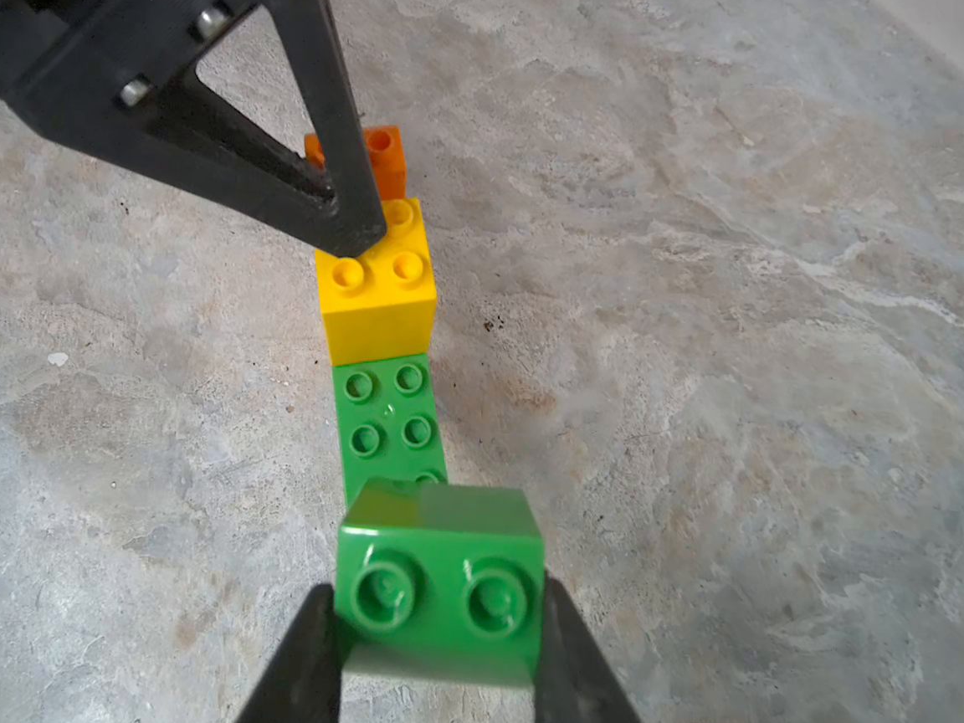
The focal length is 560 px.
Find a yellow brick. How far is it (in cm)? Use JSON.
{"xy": [379, 292], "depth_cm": 15.7}
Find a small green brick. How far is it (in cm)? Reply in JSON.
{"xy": [441, 551], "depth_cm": 8.9}
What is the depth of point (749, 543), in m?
0.27
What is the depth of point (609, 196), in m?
0.35
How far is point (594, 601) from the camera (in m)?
0.25
